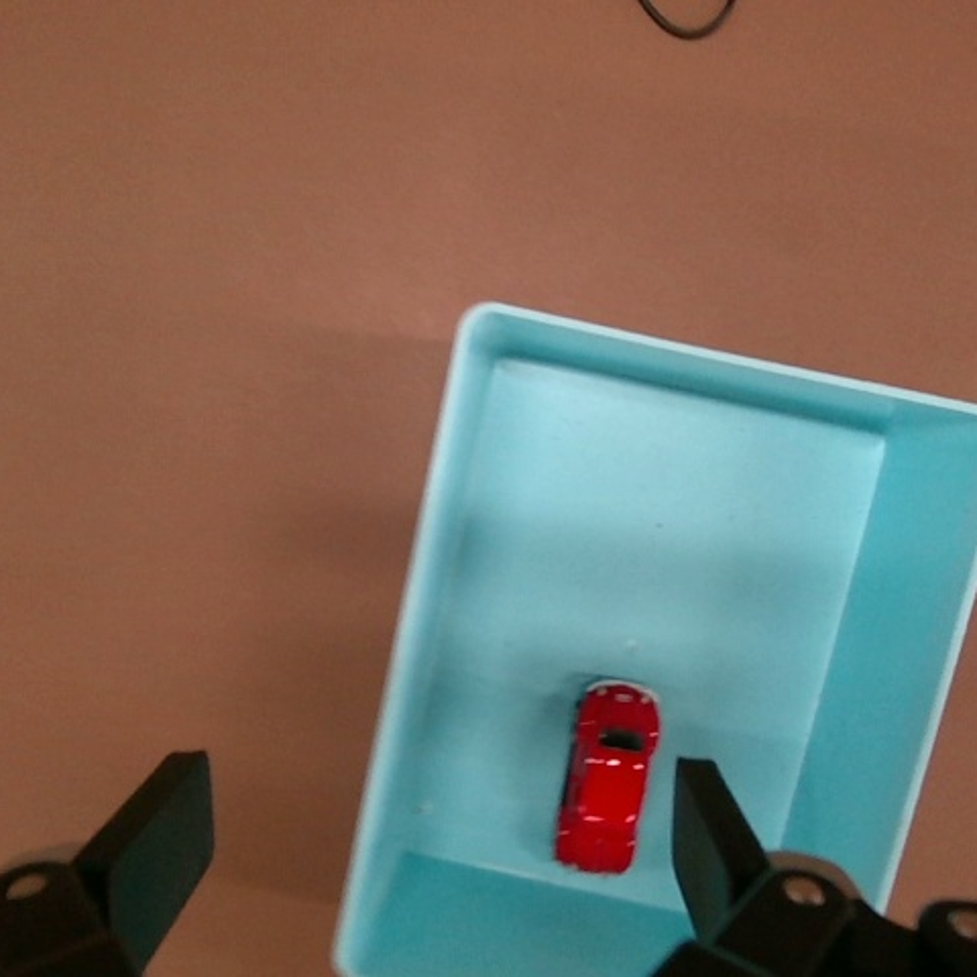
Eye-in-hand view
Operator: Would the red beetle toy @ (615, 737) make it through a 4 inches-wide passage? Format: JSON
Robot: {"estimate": true}
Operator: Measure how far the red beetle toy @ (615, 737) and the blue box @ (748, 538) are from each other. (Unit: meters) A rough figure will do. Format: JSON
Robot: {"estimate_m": 0.13}
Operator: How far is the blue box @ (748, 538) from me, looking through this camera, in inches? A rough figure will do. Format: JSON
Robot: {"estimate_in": 17}
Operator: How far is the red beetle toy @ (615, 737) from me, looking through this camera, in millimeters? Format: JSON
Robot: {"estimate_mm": 401}
